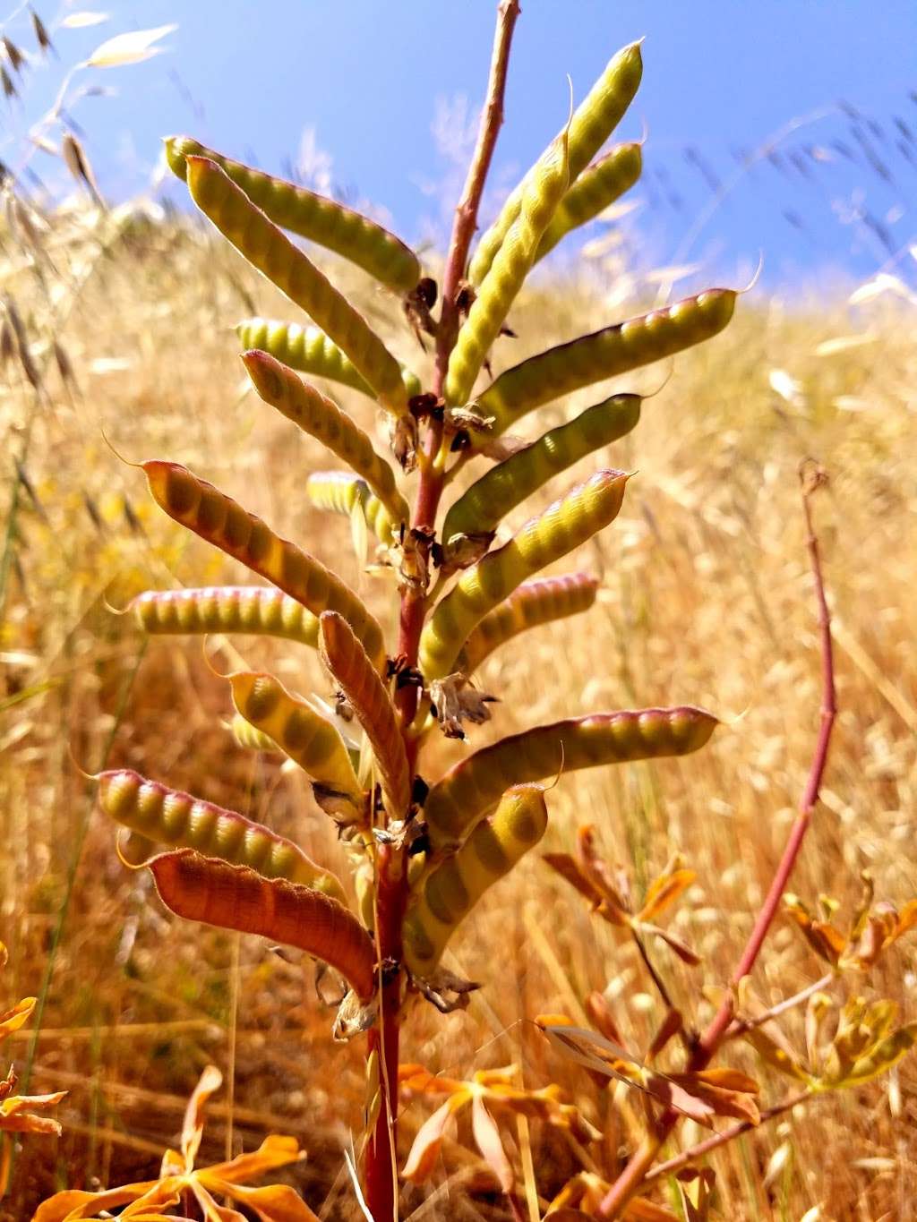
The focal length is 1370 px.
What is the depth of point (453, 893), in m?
0.219
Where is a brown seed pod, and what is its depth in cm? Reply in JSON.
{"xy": [267, 911], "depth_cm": 19.8}
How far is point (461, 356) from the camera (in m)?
0.235
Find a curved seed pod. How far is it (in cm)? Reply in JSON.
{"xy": [555, 756], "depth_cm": 22.6}
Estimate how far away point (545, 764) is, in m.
0.226
